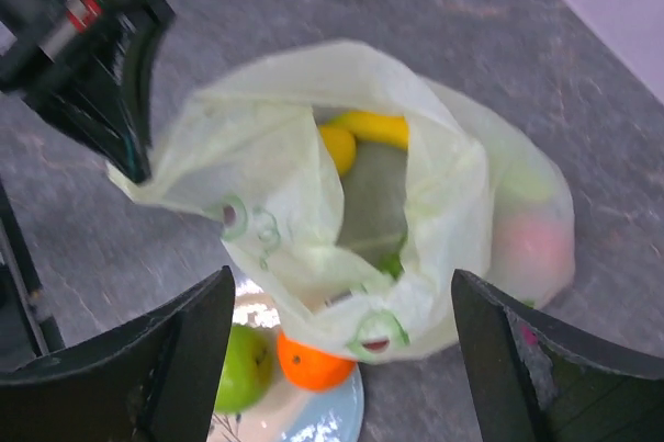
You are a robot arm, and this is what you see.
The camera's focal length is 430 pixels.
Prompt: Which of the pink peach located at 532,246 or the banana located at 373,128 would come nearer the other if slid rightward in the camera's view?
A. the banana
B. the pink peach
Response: A

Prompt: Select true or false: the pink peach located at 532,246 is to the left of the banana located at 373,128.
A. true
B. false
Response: B

